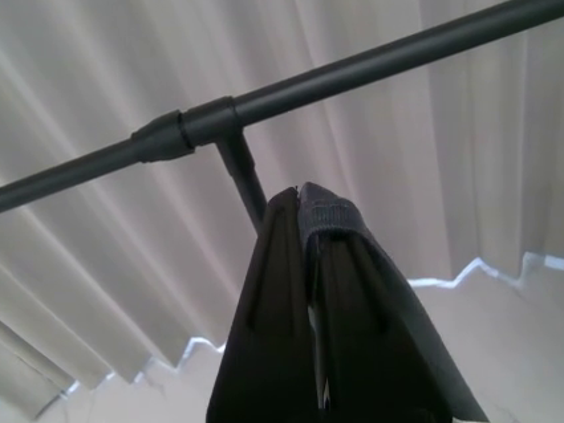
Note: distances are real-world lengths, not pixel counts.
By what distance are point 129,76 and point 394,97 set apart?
0.598m

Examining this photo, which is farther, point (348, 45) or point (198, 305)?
point (198, 305)

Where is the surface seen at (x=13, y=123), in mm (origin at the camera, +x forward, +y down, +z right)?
(938, -197, -601)

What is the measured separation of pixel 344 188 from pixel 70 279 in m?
0.831

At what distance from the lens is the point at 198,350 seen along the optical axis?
1.539 meters

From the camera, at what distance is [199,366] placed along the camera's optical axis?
4.893 ft

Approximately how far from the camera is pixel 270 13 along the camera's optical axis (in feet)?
2.837

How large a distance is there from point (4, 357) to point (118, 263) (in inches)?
22.71

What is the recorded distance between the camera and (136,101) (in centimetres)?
93.8

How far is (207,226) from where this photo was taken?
3.924 feet

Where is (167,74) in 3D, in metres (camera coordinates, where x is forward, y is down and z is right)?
(0.921, -0.295, -0.246)

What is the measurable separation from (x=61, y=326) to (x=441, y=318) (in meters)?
1.205

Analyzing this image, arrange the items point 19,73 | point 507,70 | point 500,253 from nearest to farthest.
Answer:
point 19,73 → point 507,70 → point 500,253

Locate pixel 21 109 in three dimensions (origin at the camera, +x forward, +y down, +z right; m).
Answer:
(0.894, -0.219, -0.555)

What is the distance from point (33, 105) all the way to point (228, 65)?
1.381ft

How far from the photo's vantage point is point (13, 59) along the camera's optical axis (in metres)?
0.818

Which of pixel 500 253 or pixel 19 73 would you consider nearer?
pixel 19 73

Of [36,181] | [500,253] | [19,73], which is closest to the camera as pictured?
[36,181]

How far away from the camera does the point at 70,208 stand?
1.105 m

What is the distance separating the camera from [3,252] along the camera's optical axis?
111.7cm

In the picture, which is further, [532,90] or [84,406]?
[84,406]

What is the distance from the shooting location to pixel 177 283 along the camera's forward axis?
1.342 m

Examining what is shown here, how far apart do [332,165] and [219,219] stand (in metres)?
0.343
